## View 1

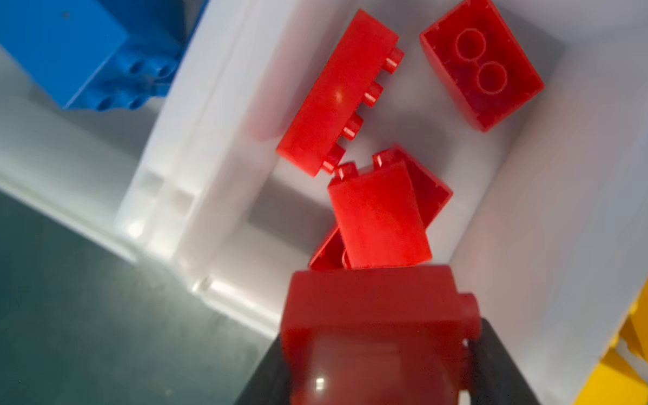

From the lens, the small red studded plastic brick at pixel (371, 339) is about 0.08 meters away.
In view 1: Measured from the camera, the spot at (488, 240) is 0.16 meters away.
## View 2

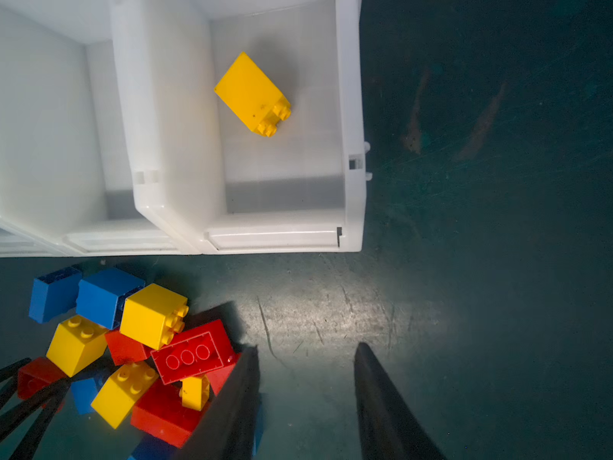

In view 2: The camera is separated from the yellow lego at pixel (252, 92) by 0.17 meters.
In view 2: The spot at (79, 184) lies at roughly 0.21 meters from the camera.
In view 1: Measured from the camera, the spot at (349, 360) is 0.08 meters away.
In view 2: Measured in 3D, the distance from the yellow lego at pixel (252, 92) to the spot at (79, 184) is 0.17 meters.
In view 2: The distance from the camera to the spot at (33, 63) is 0.18 meters.
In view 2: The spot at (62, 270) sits 0.25 meters from the camera.
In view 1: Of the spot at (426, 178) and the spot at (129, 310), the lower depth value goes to the spot at (426, 178).
